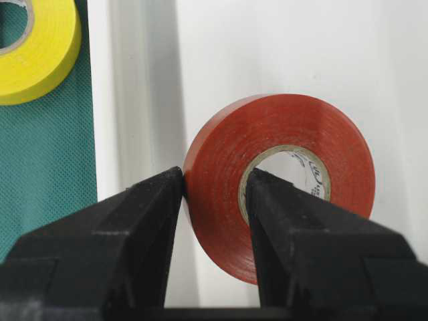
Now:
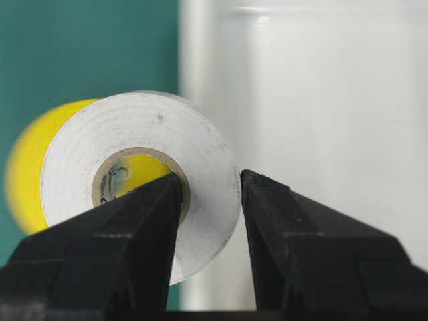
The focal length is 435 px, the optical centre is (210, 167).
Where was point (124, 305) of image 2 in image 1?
on the gripper
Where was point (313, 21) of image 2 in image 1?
out of view
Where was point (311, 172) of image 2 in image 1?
[226, 38]
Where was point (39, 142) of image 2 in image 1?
out of view
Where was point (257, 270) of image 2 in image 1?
on the gripper
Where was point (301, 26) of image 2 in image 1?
out of view
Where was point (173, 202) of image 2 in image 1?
on the gripper
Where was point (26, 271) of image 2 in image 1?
on the gripper
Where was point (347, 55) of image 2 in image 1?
out of view
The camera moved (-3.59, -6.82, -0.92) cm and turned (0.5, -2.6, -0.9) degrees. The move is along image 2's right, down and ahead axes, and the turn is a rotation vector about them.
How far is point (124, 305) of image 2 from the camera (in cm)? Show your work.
Match in image 1: it moves with the camera, so can't triangulate
Estimated depth ≈ 8.8 cm
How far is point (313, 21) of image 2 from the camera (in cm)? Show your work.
Match in image 1: out of view, so can't triangulate
Estimated depth ≈ 25.1 cm
